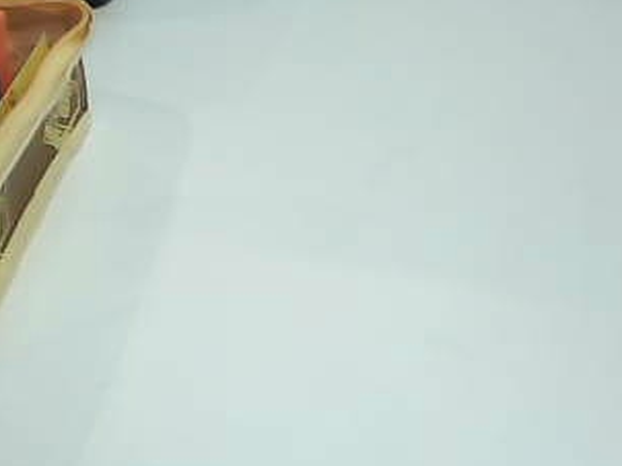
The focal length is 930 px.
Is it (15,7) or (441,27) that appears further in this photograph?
(441,27)

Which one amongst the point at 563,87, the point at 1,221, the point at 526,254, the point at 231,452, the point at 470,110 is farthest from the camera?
the point at 563,87

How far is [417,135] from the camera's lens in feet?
1.30

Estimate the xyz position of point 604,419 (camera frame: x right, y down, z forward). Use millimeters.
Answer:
(85, 55, 288)

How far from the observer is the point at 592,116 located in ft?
1.41

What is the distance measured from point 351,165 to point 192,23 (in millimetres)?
125

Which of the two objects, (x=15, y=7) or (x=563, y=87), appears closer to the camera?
(x=15, y=7)

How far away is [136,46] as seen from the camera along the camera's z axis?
0.42 m

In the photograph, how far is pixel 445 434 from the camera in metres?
0.27

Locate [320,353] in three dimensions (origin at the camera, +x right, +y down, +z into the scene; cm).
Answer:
(0.3, 3.7, 28.7)

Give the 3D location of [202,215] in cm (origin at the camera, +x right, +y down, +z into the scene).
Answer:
(-3.8, -0.6, 32.9)

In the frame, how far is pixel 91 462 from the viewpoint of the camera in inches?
9.49

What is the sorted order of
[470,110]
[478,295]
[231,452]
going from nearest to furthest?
[231,452], [478,295], [470,110]

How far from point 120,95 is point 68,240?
9.5cm

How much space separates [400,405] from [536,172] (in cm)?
14.7

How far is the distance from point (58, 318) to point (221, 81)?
0.16 meters

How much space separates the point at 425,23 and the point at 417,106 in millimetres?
83

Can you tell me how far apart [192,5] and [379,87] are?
107 mm

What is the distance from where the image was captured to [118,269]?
300 mm

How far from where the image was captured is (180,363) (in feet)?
0.90

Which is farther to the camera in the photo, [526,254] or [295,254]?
[526,254]

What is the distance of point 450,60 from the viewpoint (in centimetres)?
45.0

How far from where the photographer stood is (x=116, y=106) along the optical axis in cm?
37.5
